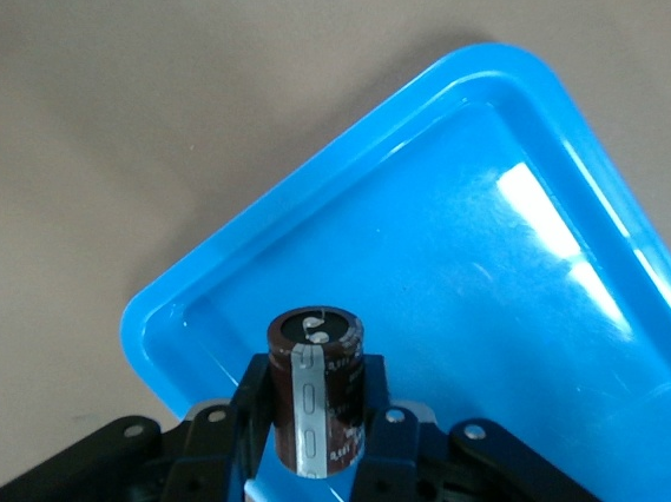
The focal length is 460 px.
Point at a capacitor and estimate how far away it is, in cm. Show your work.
Pixel: (314, 342)
Endpoints: (315, 306), (317, 477)
Span in pixels = sqrt((317 - 315)**2 + (477 - 306)**2) = 171 px
True span ~ 5.2 cm
Distance from the camera = focal length * true span / span in pixels = 460 * 5.2 / 171 = 14.0 cm
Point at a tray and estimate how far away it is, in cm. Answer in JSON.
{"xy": [468, 219], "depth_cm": 23.8}
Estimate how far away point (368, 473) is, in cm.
8.9
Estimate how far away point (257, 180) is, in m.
0.248
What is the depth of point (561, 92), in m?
0.189
